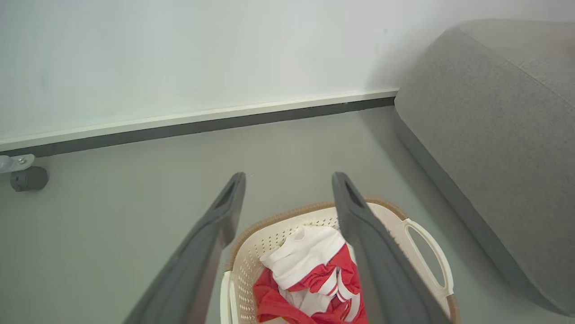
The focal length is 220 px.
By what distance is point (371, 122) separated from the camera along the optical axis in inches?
26.26

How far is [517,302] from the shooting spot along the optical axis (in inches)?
15.80

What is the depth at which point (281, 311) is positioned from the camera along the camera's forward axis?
1.017 ft

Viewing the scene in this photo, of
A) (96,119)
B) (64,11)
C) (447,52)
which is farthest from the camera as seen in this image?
(96,119)

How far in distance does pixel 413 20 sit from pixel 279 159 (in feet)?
1.554

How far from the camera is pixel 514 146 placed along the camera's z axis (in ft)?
1.091

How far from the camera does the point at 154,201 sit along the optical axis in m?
0.476

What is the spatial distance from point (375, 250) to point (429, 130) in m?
0.495

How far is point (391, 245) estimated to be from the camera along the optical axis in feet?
0.242

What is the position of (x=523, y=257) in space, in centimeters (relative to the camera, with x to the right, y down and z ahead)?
(39.5, 14.5, 34.2)

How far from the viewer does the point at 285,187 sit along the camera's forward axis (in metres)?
0.522

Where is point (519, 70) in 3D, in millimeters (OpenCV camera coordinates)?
(371, -163, 326)

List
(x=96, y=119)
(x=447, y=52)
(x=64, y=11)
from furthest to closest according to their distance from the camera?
(x=96, y=119), (x=447, y=52), (x=64, y=11)

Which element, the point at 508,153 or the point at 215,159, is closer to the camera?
the point at 508,153

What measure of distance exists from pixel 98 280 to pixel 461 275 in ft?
2.323

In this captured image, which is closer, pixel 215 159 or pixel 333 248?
pixel 333 248

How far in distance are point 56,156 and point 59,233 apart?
0.227 m

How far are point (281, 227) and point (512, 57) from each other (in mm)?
473

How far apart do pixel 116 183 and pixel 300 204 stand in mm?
433

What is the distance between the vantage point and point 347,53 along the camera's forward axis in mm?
535

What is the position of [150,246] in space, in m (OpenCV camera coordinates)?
(-0.276, 0.149, 0.421)

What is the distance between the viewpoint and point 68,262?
0.387 meters

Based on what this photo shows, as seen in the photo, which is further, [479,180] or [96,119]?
[96,119]
